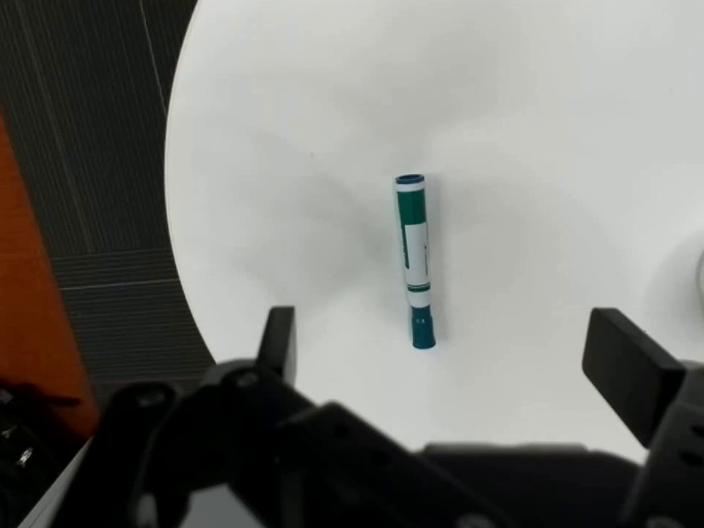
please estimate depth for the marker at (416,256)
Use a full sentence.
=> Seen from the camera, the marker at (416,256) lies at a depth of 37.2 cm.
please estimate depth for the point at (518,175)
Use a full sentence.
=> Seen from the camera, the point at (518,175) lies at a depth of 37.1 cm.
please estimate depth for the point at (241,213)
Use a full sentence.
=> Seen from the camera, the point at (241,213) lies at a depth of 39.6 cm.
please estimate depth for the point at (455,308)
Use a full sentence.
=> Seen from the camera, the point at (455,308) lies at a depth of 41.0 cm.
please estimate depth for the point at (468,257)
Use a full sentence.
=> Seen from the camera, the point at (468,257) lies at a depth of 39.5 cm.
